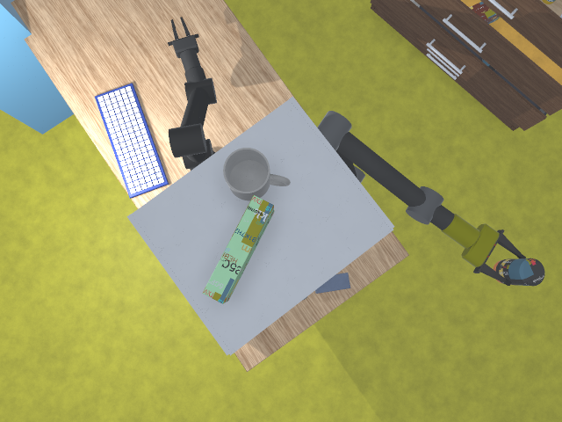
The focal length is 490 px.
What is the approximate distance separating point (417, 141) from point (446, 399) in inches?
44.42

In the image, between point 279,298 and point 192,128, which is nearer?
point 279,298

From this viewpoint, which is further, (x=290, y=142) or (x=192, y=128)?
(x=192, y=128)

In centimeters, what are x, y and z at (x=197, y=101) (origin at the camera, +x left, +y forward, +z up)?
(23.4, 137.5, 30.6)

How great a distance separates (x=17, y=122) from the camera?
7.326 feet

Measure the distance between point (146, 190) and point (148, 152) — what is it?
4.81 inches

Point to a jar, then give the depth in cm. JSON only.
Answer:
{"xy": [521, 271], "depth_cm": 115.1}

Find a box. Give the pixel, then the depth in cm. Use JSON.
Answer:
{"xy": [239, 250], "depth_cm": 79.5}

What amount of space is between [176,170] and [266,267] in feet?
2.626

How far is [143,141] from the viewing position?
158.1cm

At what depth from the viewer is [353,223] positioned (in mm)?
898

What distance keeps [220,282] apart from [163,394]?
1.517 m

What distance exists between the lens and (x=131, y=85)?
1.606m

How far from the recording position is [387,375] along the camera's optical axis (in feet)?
6.917

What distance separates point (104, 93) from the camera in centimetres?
160.2

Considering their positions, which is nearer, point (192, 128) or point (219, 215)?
point (219, 215)

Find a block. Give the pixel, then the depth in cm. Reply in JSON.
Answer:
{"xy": [335, 283], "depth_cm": 149.5}

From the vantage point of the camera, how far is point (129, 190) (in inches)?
61.57

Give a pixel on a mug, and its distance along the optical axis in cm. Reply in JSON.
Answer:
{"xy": [250, 174], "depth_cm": 90.4}

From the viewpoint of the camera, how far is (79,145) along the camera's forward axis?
2222mm

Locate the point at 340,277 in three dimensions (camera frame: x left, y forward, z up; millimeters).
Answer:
(-180, 1497, -202)
